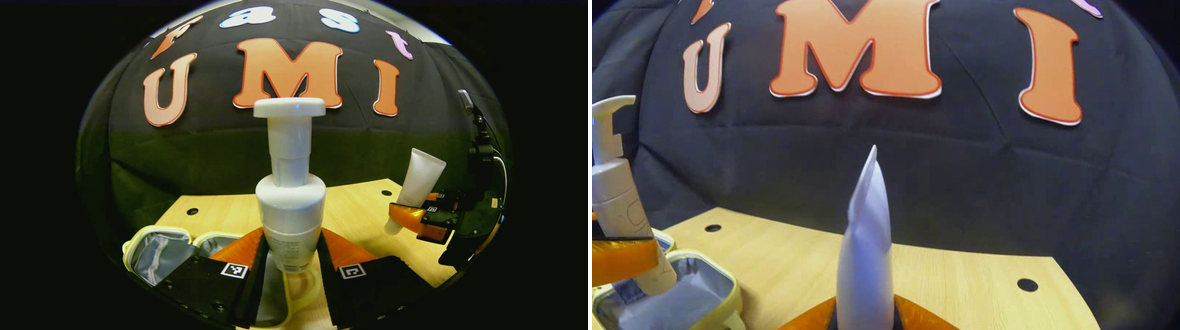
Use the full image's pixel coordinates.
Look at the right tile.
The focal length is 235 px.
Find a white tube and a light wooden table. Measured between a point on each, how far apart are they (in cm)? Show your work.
White tube: pixel (866, 269), depth ≈ 9.5 cm
Light wooden table: pixel (975, 291), depth ≈ 39.3 cm
Offset across the image ≈ 28.9 cm
Depth offset = 39.3 - 9.5 = 29.8 cm
Straight-line distance = √(offset across the image² + depth offset²) = √(28.9² + 29.8²) = 41.5 cm
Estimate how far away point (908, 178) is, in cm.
47.2
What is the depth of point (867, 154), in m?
0.47
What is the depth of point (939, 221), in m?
0.51
